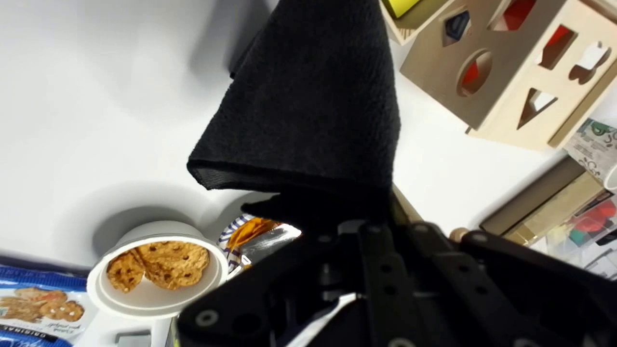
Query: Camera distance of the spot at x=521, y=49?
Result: The spot at x=521, y=49 sits about 12.0 inches away.
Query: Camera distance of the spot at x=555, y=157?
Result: The spot at x=555, y=157 sits about 26.9 inches away.
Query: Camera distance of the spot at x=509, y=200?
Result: The spot at x=509, y=200 sits about 28.7 inches away.
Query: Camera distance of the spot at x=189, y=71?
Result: The spot at x=189, y=71 sits about 13.6 inches away.
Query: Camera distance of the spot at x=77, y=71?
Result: The spot at x=77, y=71 sits about 12.3 inches away.
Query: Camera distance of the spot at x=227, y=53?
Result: The spot at x=227, y=53 sits about 13.7 inches away.
